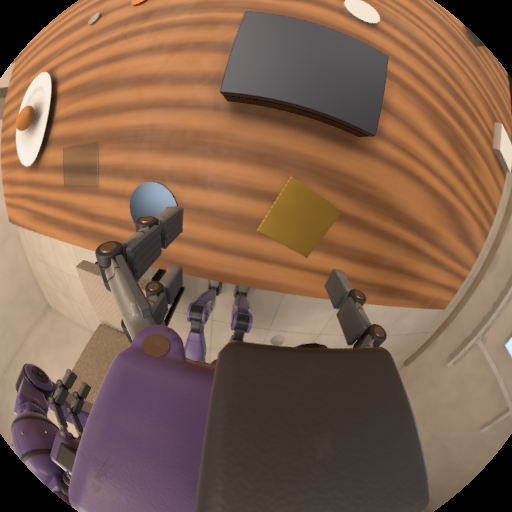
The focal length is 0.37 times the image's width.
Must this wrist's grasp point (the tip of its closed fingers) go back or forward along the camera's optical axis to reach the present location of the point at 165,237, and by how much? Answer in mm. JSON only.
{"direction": "back", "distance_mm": 44}

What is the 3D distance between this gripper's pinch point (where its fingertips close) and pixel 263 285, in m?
0.171

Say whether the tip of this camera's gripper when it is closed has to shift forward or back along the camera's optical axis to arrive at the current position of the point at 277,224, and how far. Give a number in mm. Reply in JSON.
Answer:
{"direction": "forward", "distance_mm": 104}

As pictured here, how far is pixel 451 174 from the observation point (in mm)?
186

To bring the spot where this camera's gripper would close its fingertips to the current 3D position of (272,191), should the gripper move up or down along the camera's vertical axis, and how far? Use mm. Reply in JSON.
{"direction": "up", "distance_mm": 92}

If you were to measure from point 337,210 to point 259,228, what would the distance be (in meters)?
0.115

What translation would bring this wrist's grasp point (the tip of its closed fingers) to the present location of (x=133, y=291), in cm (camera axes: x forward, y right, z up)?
(-10.0, -4.4, -0.5)

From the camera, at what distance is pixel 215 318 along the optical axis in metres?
1.513

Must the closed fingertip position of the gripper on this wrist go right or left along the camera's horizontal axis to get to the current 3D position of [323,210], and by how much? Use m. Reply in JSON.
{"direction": "right", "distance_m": 0.092}

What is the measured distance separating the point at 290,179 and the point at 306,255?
118 mm

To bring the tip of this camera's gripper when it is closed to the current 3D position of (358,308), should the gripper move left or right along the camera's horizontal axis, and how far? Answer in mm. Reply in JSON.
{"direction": "right", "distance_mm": 69}

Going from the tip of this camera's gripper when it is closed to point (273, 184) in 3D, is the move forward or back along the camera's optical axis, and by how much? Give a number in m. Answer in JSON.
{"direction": "forward", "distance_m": 0.079}

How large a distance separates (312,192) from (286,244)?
3.34 inches

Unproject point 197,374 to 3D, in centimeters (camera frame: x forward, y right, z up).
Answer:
(3.6, -1.3, -2.7)

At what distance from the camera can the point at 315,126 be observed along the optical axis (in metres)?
0.190

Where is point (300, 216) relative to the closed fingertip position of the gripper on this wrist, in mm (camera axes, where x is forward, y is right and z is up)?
(97, 60, 62)

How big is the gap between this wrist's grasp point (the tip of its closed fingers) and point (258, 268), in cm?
14.8

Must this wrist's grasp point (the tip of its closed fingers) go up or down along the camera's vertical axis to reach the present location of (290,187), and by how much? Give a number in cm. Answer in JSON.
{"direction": "up", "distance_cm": 9.6}

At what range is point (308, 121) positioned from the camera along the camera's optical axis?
187 millimetres

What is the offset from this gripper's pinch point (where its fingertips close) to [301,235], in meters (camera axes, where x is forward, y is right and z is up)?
(0.112, 0.064, 0.037)
